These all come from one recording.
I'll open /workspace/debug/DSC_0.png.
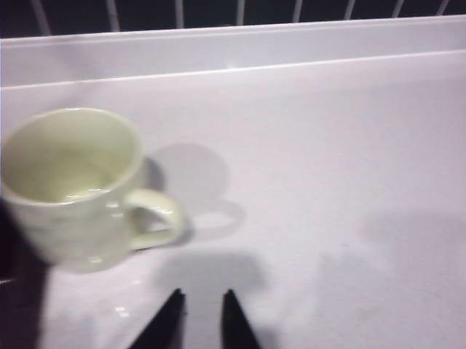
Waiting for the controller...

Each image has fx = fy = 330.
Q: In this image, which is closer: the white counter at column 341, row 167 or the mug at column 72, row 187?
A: Of the white counter at column 341, row 167 and the mug at column 72, row 187, the camera is closer to the mug.
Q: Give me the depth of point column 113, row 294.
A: Point column 113, row 294 sits 24.5 cm from the camera.
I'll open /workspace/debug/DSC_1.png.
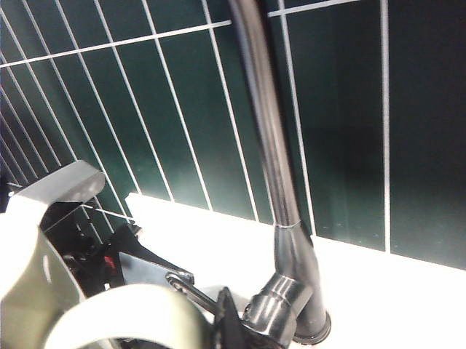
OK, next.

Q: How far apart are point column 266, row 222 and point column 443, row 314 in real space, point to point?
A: distance from point column 266, row 222 to point column 443, row 314 is roughly 21.3 cm
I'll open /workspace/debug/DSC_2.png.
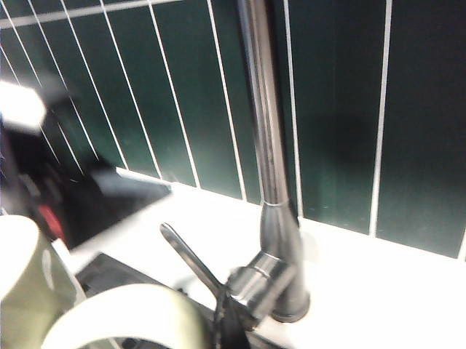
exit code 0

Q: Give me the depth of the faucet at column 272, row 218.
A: The range from the camera to the faucet at column 272, row 218 is 29.0 cm.
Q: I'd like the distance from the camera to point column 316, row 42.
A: The image puts point column 316, row 42 at a depth of 27.6 cm.
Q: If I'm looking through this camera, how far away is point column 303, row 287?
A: From the viewpoint of this photo, point column 303, row 287 is 33.8 cm away.
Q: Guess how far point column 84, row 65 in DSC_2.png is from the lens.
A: In camera coordinates, point column 84, row 65 in DSC_2.png has a depth of 49.0 cm.
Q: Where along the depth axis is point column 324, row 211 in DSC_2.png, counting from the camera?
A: Point column 324, row 211 in DSC_2.png is at a depth of 37.0 cm.
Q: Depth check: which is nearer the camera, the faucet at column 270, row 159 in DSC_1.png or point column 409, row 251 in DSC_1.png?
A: Comparing the faucet at column 270, row 159 in DSC_1.png with point column 409, row 251 in DSC_1.png, the nearer to the camera is the faucet at column 270, row 159 in DSC_1.png.
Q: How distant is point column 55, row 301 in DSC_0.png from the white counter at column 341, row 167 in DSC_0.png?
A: In the real scene, the white counter at column 341, row 167 in DSC_0.png and point column 55, row 301 in DSC_0.png are separated by 28.3 cm, point to point.
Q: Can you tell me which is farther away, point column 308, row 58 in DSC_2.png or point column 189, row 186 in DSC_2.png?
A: Between point column 308, row 58 in DSC_2.png and point column 189, row 186 in DSC_2.png, the more distant from the lens is point column 189, row 186 in DSC_2.png.
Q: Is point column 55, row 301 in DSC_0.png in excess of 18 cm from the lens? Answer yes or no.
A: Yes
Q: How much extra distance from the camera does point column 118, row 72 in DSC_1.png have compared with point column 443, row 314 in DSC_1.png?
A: The depth gap between point column 443, row 314 in DSC_1.png and the farther point column 118, row 72 in DSC_1.png is 12.6 cm.
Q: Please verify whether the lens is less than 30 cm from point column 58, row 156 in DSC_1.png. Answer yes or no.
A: No
